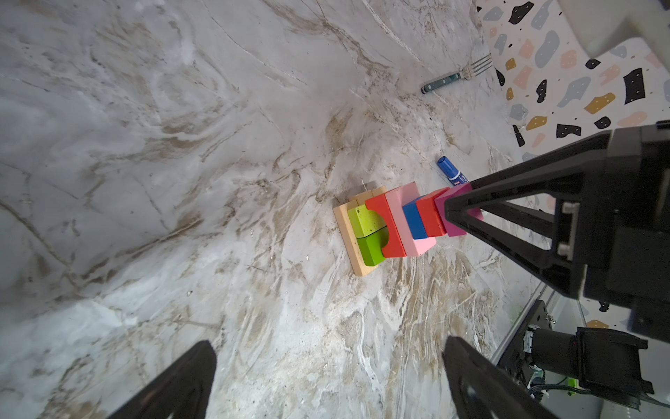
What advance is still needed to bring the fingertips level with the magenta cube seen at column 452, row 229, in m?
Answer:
The magenta cube seen at column 452, row 229 is 0.095 metres ahead.
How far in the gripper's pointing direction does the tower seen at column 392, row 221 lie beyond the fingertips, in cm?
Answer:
Approx. 13.4 centimetres.
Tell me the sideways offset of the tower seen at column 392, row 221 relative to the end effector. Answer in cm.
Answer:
Around 5.8 centimetres right.
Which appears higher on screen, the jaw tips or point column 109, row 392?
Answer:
In the picture, the jaw tips appear higher than point column 109, row 392.
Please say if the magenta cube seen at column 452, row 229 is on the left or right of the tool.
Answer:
Hmm, right.
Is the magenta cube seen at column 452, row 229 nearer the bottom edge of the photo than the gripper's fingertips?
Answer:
No.
